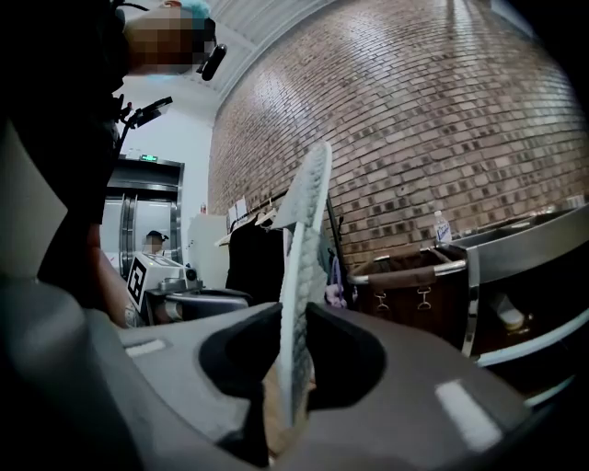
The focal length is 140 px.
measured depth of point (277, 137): 120 cm
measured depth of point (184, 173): 226 cm
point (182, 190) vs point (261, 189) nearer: Point (261, 189)
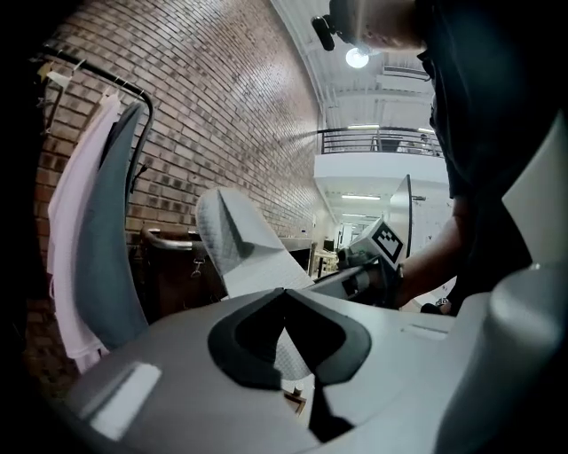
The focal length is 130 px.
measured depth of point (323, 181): 323 cm
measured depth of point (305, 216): 276 cm
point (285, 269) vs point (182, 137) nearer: Point (285, 269)
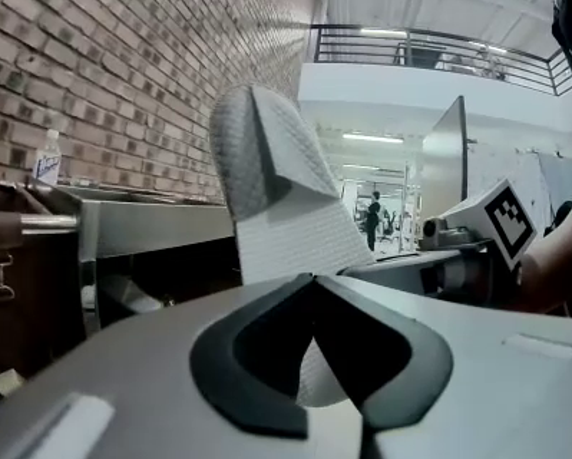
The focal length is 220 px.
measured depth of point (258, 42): 129 cm
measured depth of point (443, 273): 15 cm
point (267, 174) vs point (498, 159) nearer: Point (267, 174)
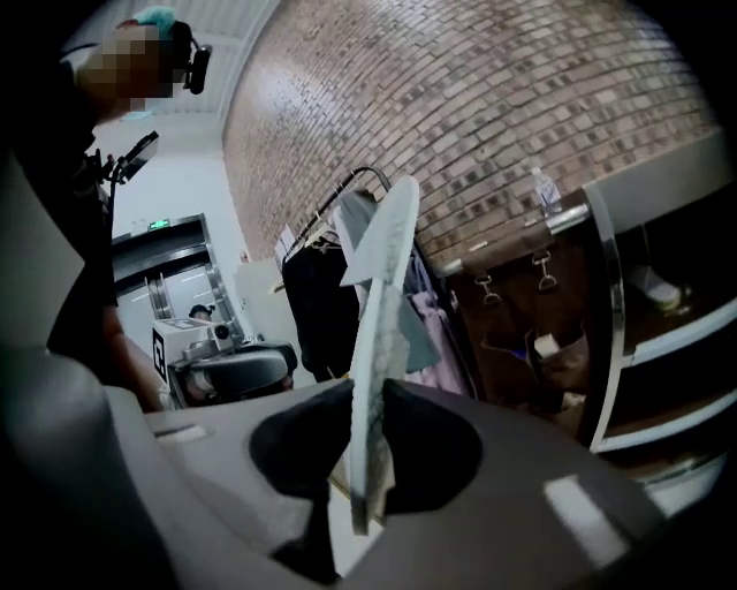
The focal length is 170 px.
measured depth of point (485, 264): 26 cm
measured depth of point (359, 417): 9 cm
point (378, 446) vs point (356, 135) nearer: Point (378, 446)
